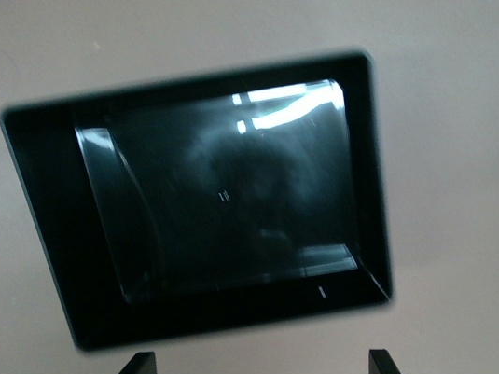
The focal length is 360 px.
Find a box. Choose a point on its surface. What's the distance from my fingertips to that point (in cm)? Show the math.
Where the fingertips would meet: at (263, 356), depth ≈ 16.4 cm
Box: at (44, 219), depth ≈ 35.0 cm
Ahead = object depth - fingertip depth = 35.0 - 16.4 = 18.6 cm
Right of the fingertips ≈ -22.7 cm
Down from the fingertips ≈ -6.5 cm
Total distance = √(ahead² + right² + down²) = √(18.6² + (-22.7)² + (-6.5)²) = 30.1 cm
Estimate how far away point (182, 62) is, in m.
0.391
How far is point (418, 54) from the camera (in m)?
0.395
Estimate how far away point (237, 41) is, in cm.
38.7
